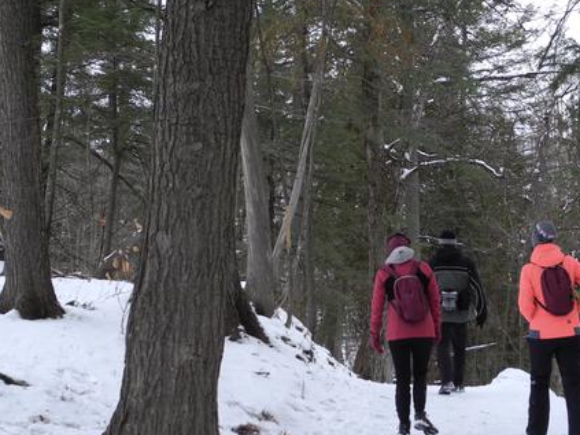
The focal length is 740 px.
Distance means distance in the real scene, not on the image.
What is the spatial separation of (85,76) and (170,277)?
11.2 m

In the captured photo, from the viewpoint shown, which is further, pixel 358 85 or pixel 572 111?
pixel 358 85

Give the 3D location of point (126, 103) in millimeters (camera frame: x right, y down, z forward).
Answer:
(-3360, -2374, 15717)

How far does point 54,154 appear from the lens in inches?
343

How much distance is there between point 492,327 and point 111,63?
16397 millimetres

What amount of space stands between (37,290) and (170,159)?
3.92 metres

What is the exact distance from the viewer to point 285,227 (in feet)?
34.5

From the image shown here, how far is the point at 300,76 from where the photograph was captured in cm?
1458

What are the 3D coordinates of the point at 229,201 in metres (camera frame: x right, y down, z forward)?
(-0.34, -0.10, 4.31)

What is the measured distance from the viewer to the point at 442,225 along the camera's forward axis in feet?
73.3

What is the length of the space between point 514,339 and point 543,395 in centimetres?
2019

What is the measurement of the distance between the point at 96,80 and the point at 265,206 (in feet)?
21.1

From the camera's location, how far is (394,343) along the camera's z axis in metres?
6.50

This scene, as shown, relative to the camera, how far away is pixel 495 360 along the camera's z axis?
26214 mm

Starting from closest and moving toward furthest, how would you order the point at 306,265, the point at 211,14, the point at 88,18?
the point at 211,14, the point at 88,18, the point at 306,265

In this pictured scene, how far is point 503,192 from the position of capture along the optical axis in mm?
19455

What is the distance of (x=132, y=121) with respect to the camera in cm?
1529

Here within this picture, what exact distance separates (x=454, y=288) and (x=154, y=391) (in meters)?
5.35

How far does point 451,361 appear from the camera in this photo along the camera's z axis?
9.29m

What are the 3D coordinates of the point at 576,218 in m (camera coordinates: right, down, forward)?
(7.77, 0.05, 19.43)

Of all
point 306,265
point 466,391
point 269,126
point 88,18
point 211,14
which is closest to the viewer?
point 211,14

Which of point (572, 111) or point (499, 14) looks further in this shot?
point (499, 14)
